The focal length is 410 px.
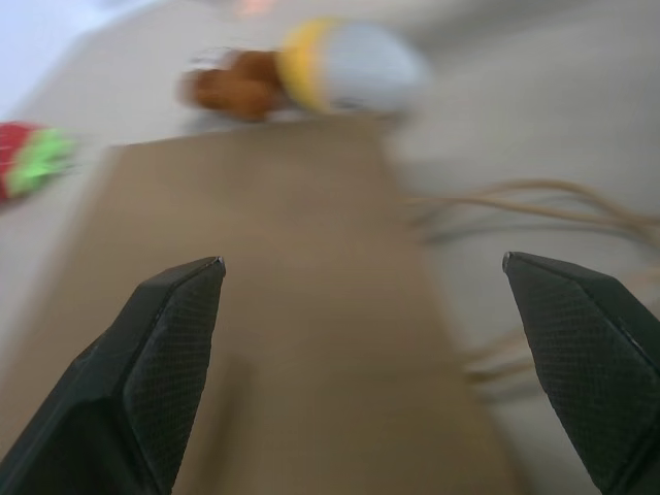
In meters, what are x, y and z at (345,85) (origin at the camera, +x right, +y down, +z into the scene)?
(0.010, -0.100, 0.248)

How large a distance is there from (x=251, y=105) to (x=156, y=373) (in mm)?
266

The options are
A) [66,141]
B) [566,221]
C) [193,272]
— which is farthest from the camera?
[66,141]

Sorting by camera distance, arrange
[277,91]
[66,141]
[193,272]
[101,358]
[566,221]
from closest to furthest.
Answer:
1. [101,358]
2. [193,272]
3. [566,221]
4. [277,91]
5. [66,141]

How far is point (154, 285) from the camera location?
7.6cm

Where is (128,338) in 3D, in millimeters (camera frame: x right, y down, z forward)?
(-31, 14, 64)

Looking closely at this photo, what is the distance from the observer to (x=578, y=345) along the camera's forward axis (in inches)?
2.96

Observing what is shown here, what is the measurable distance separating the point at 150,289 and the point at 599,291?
0.264ft

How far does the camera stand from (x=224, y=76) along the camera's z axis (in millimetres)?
308

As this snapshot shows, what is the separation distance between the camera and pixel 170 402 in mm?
71

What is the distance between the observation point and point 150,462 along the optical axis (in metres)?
0.064

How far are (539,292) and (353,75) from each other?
0.645 ft

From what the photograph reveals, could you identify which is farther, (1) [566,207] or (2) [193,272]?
(1) [566,207]

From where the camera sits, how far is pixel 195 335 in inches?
3.29

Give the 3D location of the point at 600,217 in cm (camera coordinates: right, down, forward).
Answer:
(11.1, -1.4, 16.8)

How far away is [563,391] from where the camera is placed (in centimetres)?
8.2

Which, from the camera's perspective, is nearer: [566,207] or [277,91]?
[566,207]

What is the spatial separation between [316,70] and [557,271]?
8.21 inches

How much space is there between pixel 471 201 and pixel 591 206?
0.049 m

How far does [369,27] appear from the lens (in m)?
0.245

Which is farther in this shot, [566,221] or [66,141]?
[66,141]

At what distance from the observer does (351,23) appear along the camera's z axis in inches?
9.70

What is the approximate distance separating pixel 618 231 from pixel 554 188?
1.28 inches
